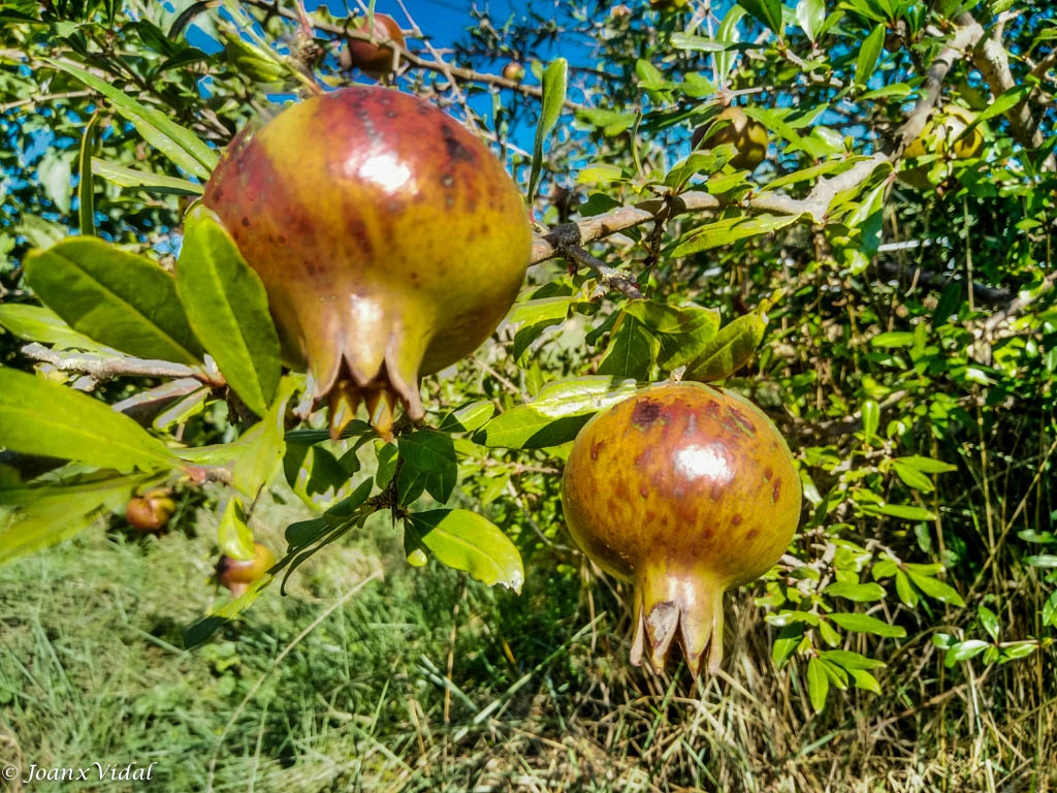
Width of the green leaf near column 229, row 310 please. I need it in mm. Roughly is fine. 20
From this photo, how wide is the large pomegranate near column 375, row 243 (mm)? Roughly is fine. 88
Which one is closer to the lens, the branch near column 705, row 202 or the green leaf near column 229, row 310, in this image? green leaf
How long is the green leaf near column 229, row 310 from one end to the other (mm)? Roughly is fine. 53
